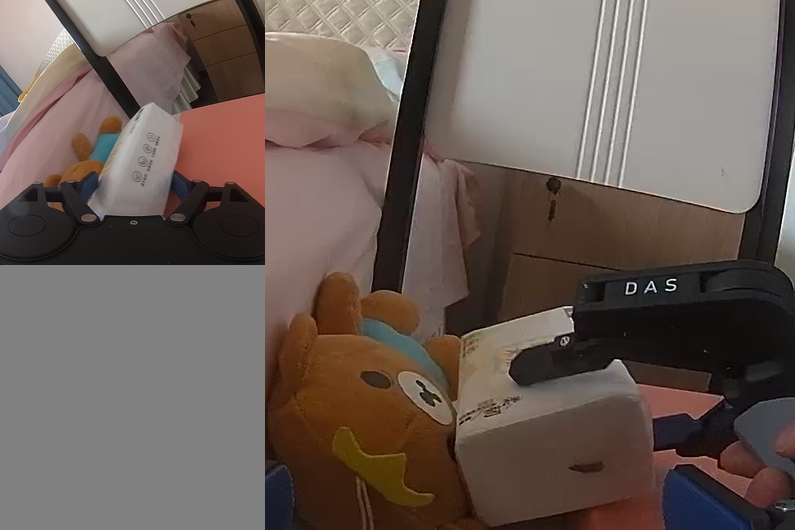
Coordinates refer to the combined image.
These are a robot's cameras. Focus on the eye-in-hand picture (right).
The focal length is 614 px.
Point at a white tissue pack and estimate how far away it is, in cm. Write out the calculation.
Position in the image: (558, 454)
Endpoints: (456, 435), (640, 392)
Span in pixels = √((640 − 456)² + (435 − 392)²) = 189 px
Real span ≈ 8.3 cm
Distance = focal length × real span ÷ span in pixels = 614 × 8.3 ÷ 189 = 27.0 cm
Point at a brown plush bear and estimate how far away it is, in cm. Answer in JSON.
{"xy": [370, 421], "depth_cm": 24.6}
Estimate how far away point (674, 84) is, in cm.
46.8
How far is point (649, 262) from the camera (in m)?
0.978
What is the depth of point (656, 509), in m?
0.283
